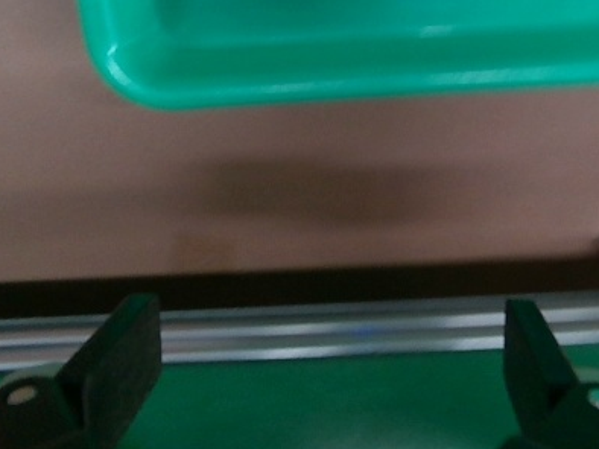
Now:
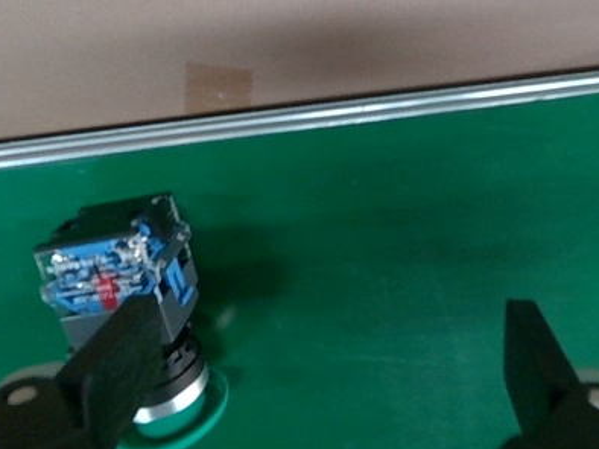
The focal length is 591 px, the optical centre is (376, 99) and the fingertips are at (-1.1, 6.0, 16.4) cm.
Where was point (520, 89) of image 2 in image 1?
[479, 320]
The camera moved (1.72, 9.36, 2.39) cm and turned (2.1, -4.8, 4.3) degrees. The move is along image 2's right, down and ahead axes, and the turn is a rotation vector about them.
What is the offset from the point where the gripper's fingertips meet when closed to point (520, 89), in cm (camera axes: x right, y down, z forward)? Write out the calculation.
Same point in image 1: (479, 320)
Lens distortion: small
With the camera's turn undone = (479, 320) rotated by (-2.1, 4.8, -4.3) degrees = (551, 339)
Shift in y = 339 − 89 = 250 px
Pixels from centre = 339 − 99 = 240 px
Depth = (focal length × move down − pixels from centre × move ahead) / shift = (591 × 9.36 − 240 × 2.39) / 250 = (5531.76 − 573.6) / 250 = 4958.16 / 250 = 19.8 cm
Right of the camera = (x − centre x) × depth / focal length = (520 − 376) × 19.8 / 591 = 4.8 cm
Down from the camera = (y − centre y) × depth / focal length = (89 − 99) × 19.8 / 591 = -0.3 cm
Offset = (right, down, depth) − fingertips = (4.8, -0.3, 19.8) − (-1.1, 6.0, 16.4) = (5.9, -6.3, 3.4) cm
Between the fingers? no
